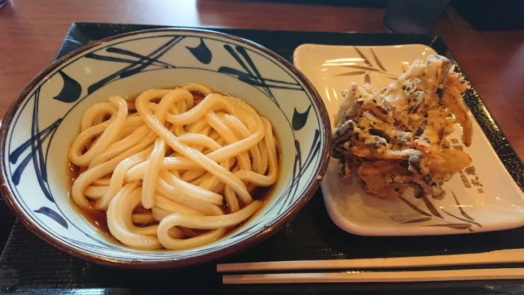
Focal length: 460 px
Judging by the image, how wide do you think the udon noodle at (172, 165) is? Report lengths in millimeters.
131

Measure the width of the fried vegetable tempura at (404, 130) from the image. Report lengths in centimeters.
10.5

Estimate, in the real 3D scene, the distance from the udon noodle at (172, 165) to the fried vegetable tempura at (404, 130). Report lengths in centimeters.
15.7

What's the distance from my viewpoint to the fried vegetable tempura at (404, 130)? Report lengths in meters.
0.311

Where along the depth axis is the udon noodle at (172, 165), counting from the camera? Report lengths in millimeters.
298

